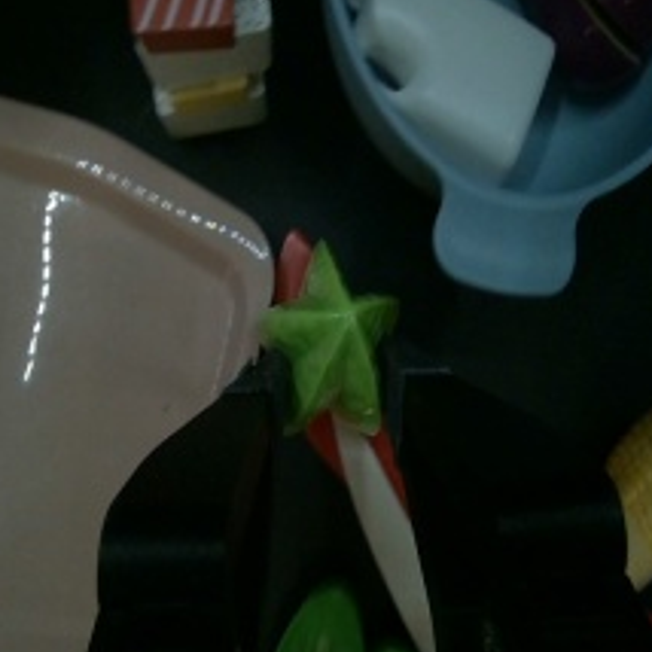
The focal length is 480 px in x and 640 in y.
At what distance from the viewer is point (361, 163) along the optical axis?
171 mm

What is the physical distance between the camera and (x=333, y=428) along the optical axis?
166mm

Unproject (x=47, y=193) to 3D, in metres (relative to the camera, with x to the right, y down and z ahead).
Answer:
(-0.100, -0.036, 0.167)

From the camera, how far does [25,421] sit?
0.538 feet

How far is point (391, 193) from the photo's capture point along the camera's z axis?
0.171 meters

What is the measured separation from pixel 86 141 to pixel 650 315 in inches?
8.14

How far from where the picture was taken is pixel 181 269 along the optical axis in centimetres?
16.7

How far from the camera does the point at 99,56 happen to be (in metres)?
0.168

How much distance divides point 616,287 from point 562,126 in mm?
48

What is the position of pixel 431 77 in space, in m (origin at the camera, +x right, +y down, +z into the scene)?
(0.032, -0.058, 0.147)

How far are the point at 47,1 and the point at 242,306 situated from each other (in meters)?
0.112

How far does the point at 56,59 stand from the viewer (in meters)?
0.168

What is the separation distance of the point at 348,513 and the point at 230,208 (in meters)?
0.090

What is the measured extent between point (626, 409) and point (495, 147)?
8.7cm

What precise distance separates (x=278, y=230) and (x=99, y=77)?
7.8cm

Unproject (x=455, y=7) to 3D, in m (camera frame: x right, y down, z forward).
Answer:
(0.041, -0.075, 0.148)

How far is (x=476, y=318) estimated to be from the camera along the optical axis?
171mm

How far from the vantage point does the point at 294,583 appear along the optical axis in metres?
0.167
